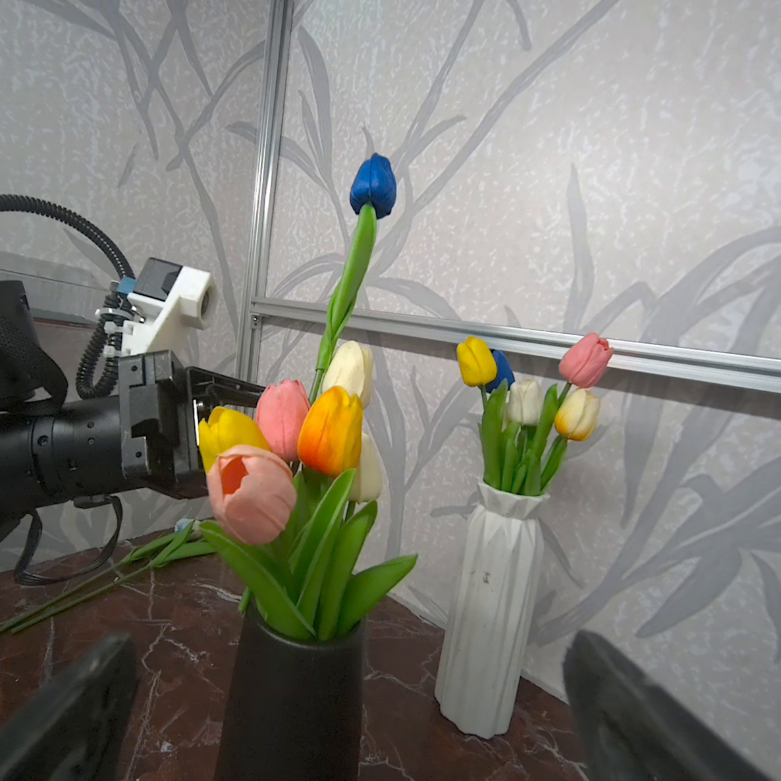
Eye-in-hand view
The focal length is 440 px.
In the camera's frame, moving the yellow tulip near (228, 429) to where the black vase near (294, 700) is takes 2.9 centimeters right, 13.4 centimeters down and 2.2 centimeters forward.
The black vase near (294, 700) sits, compared with the white vase near (487, 629), to the left in the photo.
Along the image's vertical axis, the yellow tulip near (228, 429) is displaced from the white vase near (487, 629) in this direction: up.
the depth move for the white vase near (487, 629) to reach the black vase near (294, 700), relative to the camera, is closer
